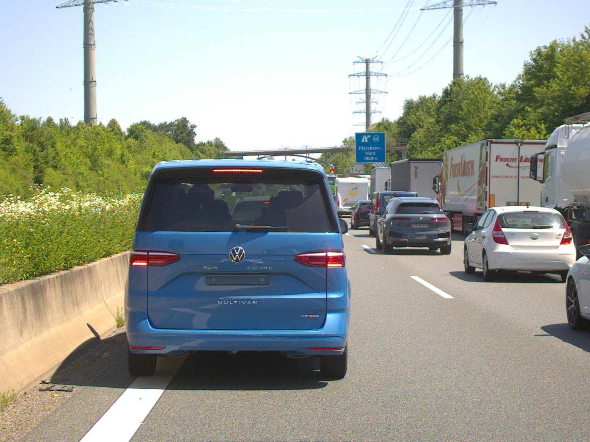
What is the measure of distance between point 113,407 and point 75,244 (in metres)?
3.58

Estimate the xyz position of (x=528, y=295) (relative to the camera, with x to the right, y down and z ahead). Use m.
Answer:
(3.88, 1.23, 21.02)

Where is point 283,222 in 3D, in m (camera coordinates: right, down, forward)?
(-0.10, 0.01, 10.21)

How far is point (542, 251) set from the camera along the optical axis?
24203mm

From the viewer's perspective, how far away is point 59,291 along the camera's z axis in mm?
11807

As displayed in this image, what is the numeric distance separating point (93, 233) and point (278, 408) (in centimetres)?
547

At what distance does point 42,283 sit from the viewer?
1119 centimetres

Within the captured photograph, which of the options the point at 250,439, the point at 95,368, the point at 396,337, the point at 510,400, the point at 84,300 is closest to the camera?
the point at 250,439

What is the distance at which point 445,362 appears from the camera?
1206cm

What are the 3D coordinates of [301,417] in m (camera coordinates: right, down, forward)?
(0.05, 1.41, 9.11)

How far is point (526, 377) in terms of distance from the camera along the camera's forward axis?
11.2 m

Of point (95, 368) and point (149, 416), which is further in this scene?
point (95, 368)

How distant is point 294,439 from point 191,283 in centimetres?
235

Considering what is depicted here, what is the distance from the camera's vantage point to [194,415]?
9.06 meters

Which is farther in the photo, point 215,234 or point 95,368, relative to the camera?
point 95,368

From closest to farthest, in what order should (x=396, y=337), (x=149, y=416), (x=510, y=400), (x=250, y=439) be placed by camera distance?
(x=250, y=439)
(x=149, y=416)
(x=510, y=400)
(x=396, y=337)

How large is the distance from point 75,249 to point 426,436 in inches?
215

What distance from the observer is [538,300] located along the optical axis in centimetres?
2028

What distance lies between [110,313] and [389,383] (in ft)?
15.2

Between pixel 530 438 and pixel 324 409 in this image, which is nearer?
pixel 530 438

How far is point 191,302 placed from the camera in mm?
10100

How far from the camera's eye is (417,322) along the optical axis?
16.3 m

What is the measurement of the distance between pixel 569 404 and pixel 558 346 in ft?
13.0
